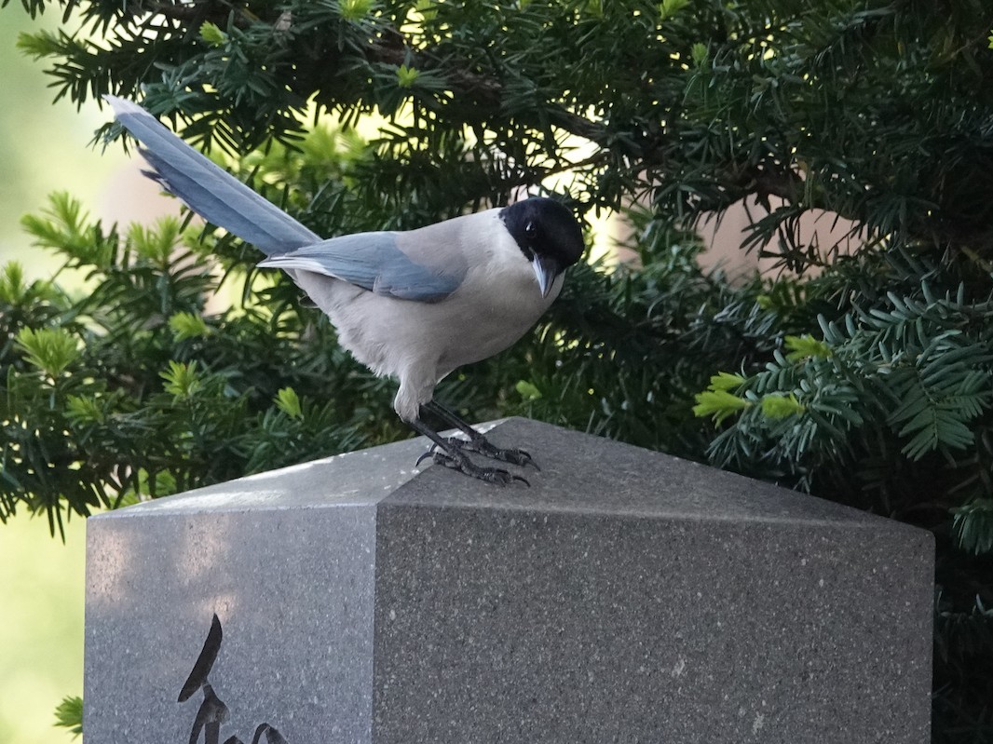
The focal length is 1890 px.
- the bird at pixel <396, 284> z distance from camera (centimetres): 92
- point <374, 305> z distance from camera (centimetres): 93
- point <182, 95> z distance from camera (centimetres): 91
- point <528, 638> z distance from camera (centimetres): 80
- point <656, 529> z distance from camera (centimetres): 83
